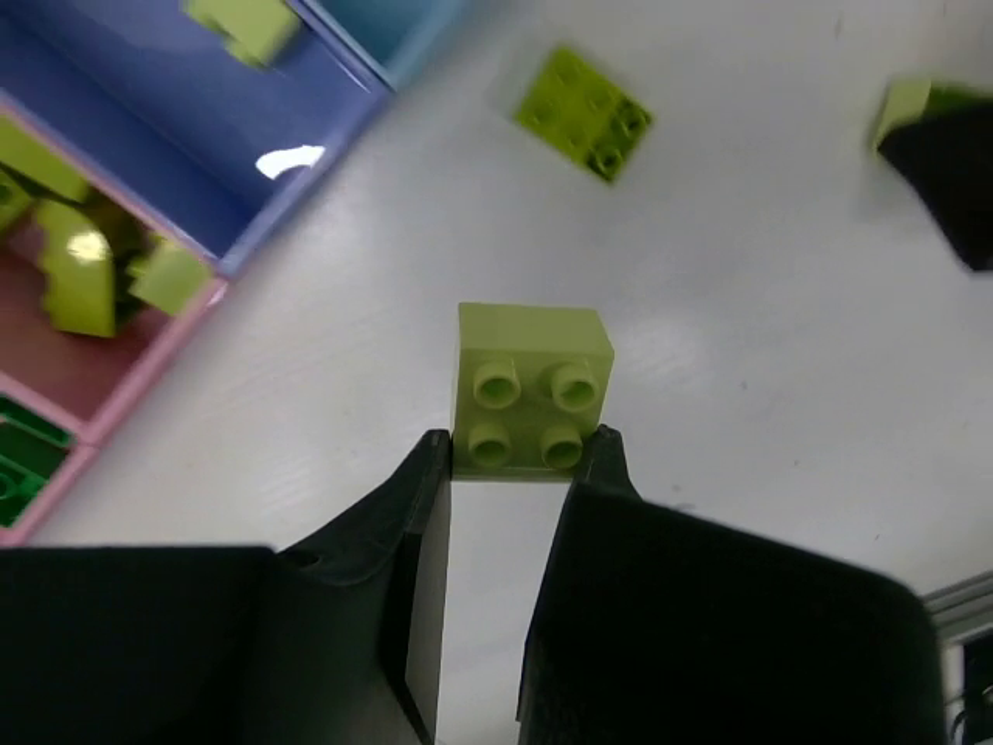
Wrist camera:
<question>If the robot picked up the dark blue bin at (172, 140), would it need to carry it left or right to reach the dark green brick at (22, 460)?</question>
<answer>Left</answer>
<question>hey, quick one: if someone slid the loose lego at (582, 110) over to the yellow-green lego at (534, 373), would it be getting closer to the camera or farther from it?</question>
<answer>Closer</answer>
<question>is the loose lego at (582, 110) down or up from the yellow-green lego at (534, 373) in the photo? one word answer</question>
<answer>Up</answer>
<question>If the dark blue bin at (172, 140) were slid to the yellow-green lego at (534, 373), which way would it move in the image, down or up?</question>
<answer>Down</answer>
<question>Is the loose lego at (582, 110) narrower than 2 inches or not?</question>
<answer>Yes</answer>
